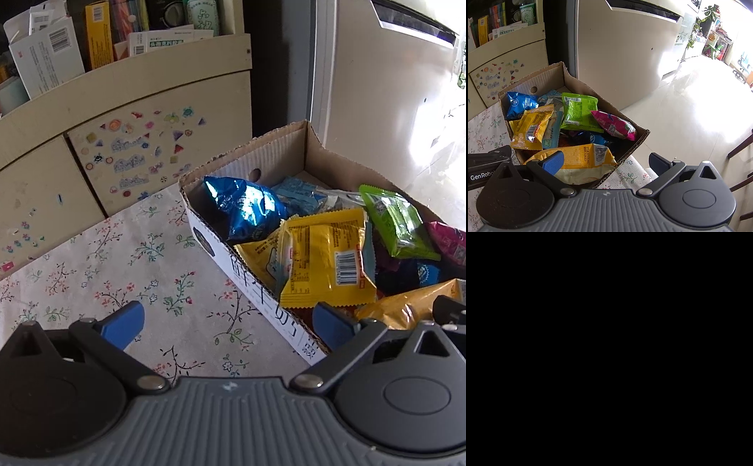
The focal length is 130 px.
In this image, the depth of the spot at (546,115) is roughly eight inches.
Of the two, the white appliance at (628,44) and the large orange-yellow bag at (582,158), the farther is the white appliance.
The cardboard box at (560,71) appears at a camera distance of thirteen inches.
